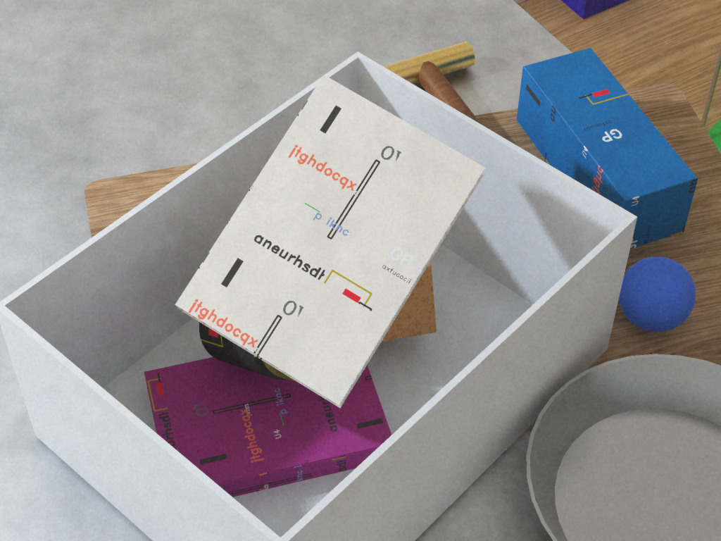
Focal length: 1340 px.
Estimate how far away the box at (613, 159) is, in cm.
132.8
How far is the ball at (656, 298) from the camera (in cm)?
117.9
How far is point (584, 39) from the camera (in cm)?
291.0
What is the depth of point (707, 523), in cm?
106.6
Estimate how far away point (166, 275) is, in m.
1.135
